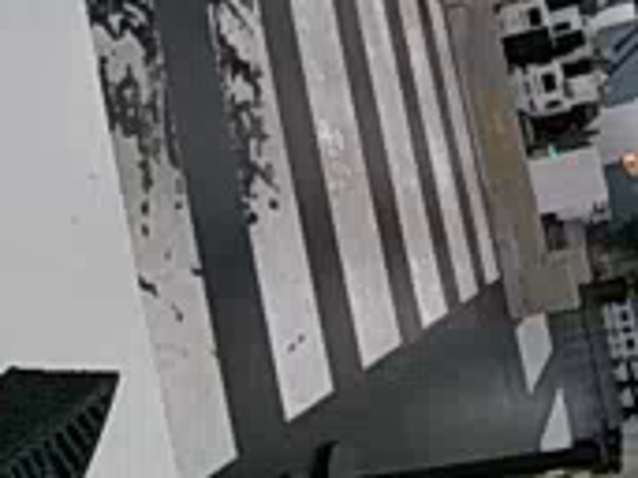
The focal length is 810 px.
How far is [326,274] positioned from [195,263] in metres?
0.899

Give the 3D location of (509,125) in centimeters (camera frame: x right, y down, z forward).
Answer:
(180.4, -107.8, 748.5)

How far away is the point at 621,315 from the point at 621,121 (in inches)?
137.31

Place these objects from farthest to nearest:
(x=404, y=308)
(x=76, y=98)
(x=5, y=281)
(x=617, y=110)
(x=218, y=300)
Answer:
(x=617, y=110)
(x=404, y=308)
(x=218, y=300)
(x=76, y=98)
(x=5, y=281)

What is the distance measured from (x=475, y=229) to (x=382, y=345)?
2585 mm

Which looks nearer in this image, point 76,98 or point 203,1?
point 76,98

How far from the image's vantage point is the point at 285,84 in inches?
119.61

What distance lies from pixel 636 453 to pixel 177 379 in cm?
1142.1

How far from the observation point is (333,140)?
134.70 inches

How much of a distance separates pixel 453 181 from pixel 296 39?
2457 millimetres

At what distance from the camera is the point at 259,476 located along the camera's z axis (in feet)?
7.709

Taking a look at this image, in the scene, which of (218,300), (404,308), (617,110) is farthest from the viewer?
(617,110)

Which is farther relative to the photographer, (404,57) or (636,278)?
(636,278)

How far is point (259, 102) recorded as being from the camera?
9.181 feet

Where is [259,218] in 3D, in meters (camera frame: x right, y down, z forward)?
(-0.185, -0.070, 2.639)

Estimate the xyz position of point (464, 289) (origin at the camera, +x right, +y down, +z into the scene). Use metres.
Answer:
(0.931, 0.315, 5.128)

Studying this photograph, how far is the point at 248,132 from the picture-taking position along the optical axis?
2671mm

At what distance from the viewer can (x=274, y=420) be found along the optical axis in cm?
248.7

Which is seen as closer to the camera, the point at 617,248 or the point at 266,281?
the point at 266,281

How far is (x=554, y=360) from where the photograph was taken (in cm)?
826.7

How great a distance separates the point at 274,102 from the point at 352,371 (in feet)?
3.453

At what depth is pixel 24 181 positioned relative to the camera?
0.577 metres

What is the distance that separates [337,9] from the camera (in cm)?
379.5
